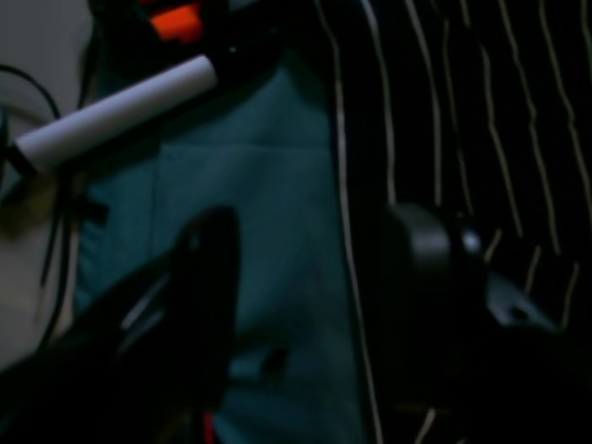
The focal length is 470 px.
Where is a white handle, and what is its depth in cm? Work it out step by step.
Location: (116, 113)
Endpoints: (25, 157), (214, 70)
Size in the image = √((214 - 25)² + (157 - 70)²) = 208 px
Real size ≈ 9.7 cm
Distance from the camera = focal length · real size / size in the image = 470 · 9.7 / 208 = 21.9 cm
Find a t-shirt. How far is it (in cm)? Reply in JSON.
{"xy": [586, 139], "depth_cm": 28.8}
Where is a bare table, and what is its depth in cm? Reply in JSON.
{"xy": [30, 262], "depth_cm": 22.2}
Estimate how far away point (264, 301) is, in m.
0.24
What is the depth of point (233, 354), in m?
0.23
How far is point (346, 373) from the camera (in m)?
0.24
